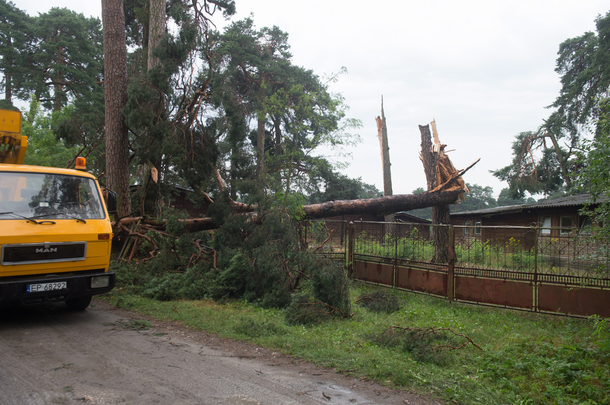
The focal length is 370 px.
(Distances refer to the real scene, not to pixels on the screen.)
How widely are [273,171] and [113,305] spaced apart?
14198 millimetres

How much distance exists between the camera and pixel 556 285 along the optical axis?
22.5ft

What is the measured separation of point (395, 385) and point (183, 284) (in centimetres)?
580

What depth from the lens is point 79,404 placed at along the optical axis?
11.0 feet

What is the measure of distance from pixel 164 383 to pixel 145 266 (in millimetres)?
6226

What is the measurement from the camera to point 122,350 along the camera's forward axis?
16.1ft

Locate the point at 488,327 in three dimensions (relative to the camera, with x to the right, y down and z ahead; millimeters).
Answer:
(3245, 2203, 6586)

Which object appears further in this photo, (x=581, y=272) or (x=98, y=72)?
(x=98, y=72)

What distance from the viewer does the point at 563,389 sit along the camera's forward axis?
400 cm

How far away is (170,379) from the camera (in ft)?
13.2

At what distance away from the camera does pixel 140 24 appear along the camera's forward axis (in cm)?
1580

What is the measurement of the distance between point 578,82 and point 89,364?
31519 millimetres

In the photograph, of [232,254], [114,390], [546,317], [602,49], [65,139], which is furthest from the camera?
[602,49]

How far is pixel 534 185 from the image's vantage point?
2748 cm

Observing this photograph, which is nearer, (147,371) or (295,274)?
(147,371)

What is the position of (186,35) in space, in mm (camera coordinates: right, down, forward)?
(-3184, -4499, 10031)

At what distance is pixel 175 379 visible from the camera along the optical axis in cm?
403

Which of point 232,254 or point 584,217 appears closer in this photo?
point 232,254

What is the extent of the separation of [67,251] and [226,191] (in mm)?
4908

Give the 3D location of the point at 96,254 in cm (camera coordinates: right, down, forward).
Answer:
(-337, 84, 603)

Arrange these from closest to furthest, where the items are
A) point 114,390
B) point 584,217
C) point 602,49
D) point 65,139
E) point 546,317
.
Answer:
point 114,390 < point 546,317 < point 65,139 < point 584,217 < point 602,49

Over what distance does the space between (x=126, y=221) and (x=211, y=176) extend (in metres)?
2.75

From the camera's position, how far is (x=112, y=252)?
10648 mm
